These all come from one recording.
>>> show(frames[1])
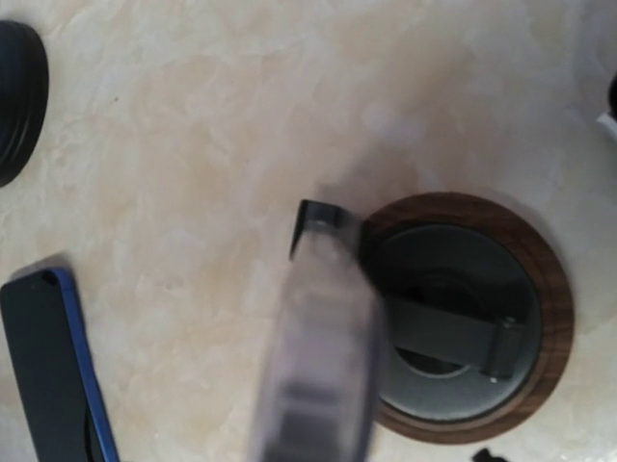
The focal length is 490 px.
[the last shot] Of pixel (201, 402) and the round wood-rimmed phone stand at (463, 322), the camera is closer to the round wood-rimmed phone stand at (463, 322).
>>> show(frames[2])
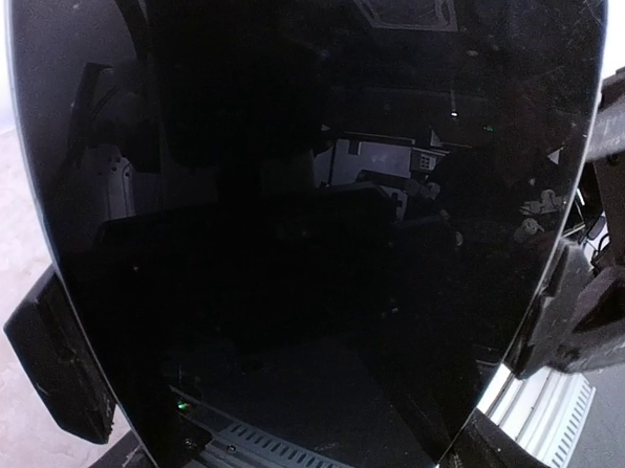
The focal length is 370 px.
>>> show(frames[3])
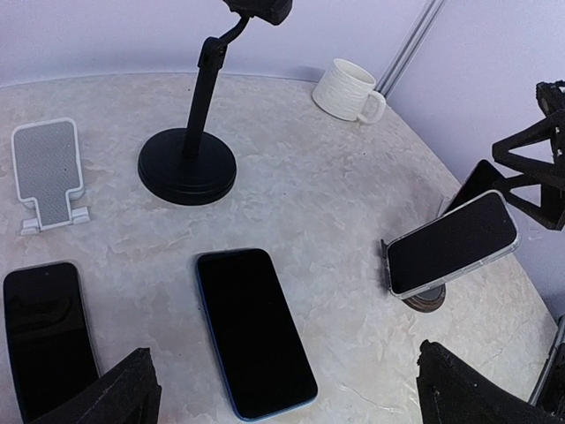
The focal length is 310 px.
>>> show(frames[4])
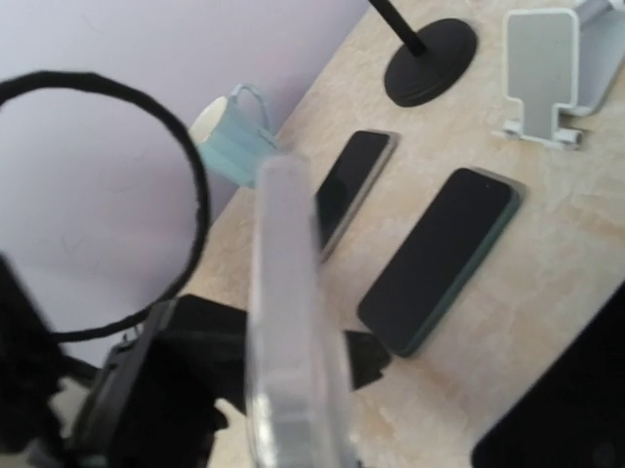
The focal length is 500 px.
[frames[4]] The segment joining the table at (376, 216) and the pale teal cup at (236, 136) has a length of 0.21 metres.
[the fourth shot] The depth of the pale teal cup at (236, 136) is 0.57 metres.
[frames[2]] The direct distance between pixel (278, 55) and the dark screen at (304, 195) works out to 0.02 metres.
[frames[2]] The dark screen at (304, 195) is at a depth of 0.05 metres.
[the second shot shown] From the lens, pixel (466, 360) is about 0.06 metres away.
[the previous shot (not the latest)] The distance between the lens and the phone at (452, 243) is 0.28 metres.
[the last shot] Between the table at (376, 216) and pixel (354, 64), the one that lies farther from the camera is pixel (354, 64).
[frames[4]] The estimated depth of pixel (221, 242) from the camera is 0.65 metres.
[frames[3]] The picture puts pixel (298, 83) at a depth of 0.60 metres.
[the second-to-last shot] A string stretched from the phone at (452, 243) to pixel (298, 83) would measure 0.45 metres.
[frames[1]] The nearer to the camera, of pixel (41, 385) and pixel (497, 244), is pixel (497, 244).
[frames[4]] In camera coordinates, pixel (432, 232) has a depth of 0.37 metres.
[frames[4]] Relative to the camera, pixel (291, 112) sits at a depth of 0.75 metres.
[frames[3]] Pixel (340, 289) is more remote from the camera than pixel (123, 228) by 0.05 metres.
